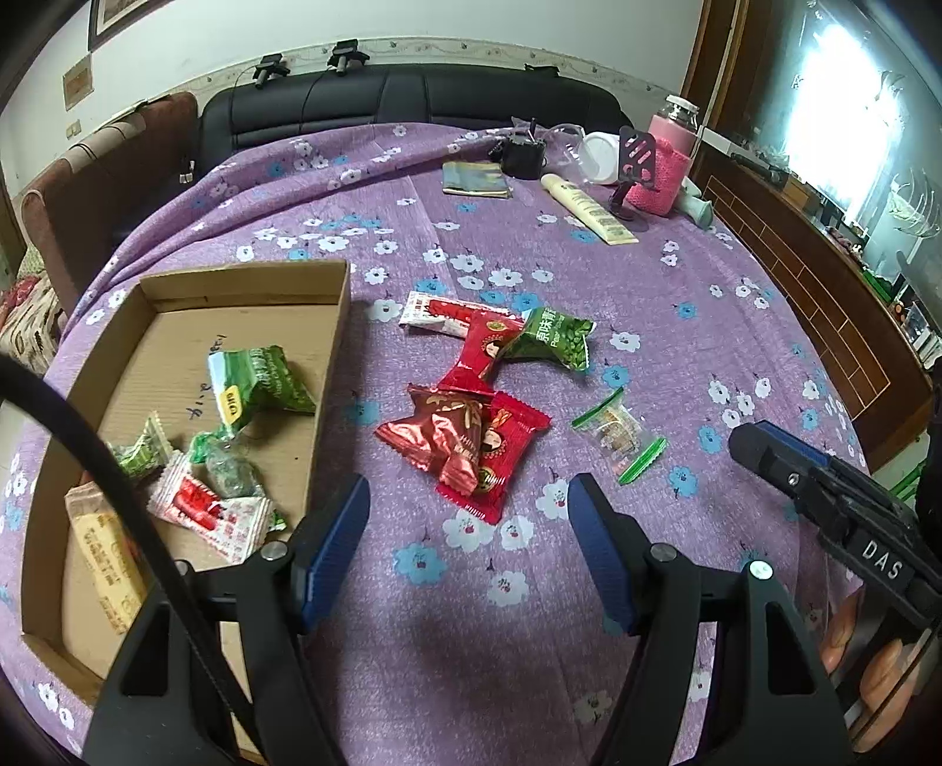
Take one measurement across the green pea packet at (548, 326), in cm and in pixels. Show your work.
Real size ≈ 3.2 cm
Opposite edges: (544, 358), (552, 308)
Size in the image = √((552 - 544)² + (358 - 308)²) = 51 px
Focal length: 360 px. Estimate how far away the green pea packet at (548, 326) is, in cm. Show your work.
Distance from the camera = focal length × real size / size in the image = 360 × 3.2 / 51 = 22.6 cm
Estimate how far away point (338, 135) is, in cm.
42.4
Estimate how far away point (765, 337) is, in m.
0.284
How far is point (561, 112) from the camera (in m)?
1.098
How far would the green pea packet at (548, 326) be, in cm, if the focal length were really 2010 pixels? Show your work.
Distance from the camera = focal length × real size / size in the image = 2010 × 3.2 / 51 = 126.1 cm
